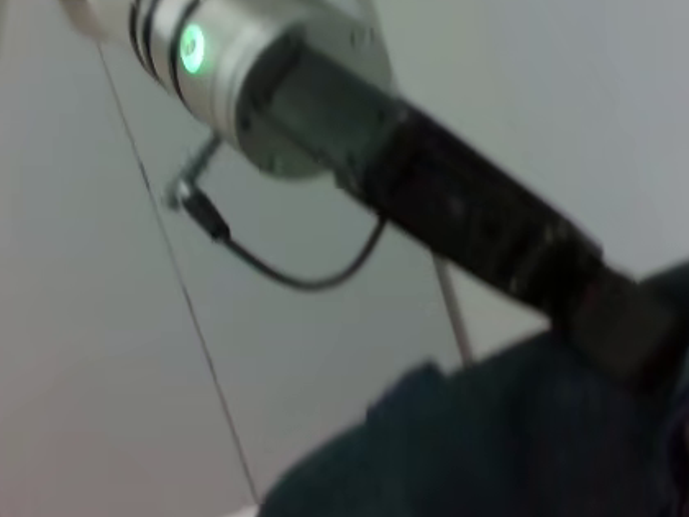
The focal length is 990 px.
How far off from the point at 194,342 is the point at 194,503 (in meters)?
0.26

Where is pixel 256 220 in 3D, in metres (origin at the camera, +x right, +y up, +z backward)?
(-0.135, 0.058, -1.516)

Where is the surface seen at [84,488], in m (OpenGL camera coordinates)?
(-0.404, -0.357, -1.563)

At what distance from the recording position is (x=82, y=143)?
57.53 inches

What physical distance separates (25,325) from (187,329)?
0.792ft

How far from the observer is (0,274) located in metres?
1.48

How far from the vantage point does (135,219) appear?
58.77 inches

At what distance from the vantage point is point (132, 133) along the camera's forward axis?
4.809 ft

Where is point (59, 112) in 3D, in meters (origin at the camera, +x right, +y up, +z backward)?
(-0.418, 0.215, -1.449)

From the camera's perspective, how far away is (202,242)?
4.962 ft

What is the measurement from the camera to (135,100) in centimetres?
145.8

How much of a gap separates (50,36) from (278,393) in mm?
640

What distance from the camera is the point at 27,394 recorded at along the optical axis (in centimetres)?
152.2

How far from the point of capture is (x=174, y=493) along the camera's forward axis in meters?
1.58

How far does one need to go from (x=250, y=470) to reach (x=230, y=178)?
468 mm

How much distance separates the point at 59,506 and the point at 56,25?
734 mm

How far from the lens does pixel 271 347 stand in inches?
61.39

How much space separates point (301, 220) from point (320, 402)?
0.970ft
